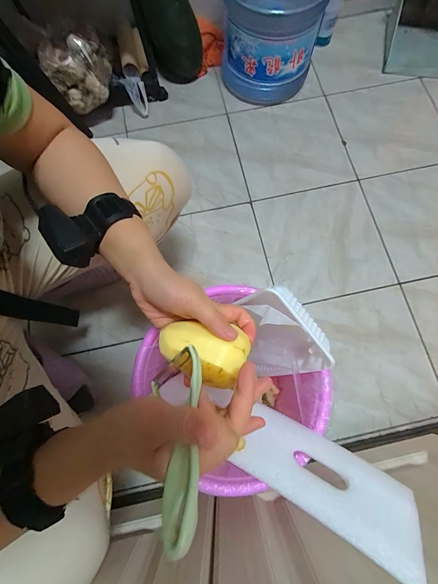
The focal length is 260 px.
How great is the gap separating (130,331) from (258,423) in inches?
18.19

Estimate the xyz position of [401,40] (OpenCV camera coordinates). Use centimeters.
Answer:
(59.3, -81.7, 84.8)

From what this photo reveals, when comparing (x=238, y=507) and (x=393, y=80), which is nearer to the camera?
(x=238, y=507)

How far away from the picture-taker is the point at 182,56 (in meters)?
0.741

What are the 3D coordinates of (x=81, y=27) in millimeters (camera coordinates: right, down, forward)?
(-331, -636, 629)

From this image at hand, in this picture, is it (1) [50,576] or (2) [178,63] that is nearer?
(1) [50,576]

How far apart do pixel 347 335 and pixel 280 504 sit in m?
0.383

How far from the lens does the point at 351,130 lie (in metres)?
0.747

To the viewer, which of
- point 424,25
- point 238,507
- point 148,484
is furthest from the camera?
point 424,25

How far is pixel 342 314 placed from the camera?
2.069 feet

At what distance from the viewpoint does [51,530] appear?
256mm

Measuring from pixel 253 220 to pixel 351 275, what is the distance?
284 mm

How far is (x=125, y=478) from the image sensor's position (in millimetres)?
553

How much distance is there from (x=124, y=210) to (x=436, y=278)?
73.2 centimetres

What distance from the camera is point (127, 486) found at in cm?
54.1

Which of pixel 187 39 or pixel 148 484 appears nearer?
pixel 148 484

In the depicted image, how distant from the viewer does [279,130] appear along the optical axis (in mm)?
764

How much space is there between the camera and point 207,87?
2.625 feet

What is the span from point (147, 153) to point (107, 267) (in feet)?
1.045

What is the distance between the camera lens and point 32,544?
0.805 feet

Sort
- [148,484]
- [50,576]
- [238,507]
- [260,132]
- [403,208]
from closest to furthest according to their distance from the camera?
[50,576] < [238,507] < [148,484] < [403,208] < [260,132]

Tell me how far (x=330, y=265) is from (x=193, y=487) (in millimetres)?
625

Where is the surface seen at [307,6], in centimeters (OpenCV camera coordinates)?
(19.0, -61.6, 56.4)
